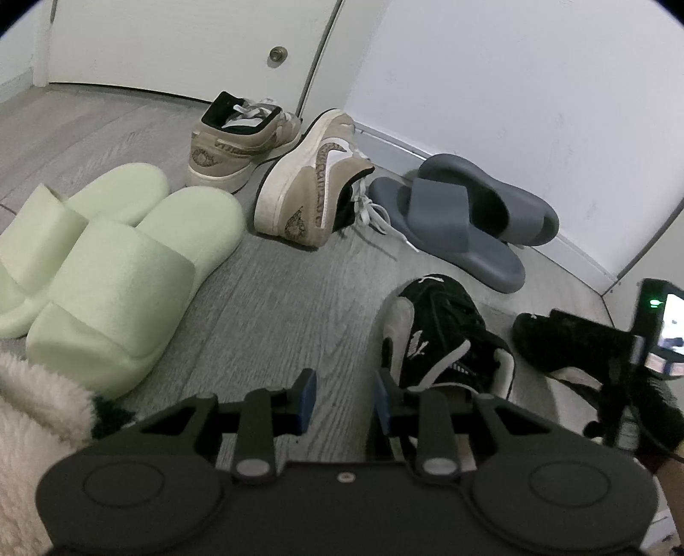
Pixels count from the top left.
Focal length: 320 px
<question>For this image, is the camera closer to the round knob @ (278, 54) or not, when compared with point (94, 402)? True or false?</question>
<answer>false</answer>
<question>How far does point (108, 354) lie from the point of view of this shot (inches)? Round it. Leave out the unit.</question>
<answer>6</answer>
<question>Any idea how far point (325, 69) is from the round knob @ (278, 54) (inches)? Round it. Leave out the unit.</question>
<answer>3</answer>
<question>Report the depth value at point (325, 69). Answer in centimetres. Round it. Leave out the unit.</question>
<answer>42</answer>
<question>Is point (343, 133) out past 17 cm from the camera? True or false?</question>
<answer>true</answer>
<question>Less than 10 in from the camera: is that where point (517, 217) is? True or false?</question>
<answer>false</answer>
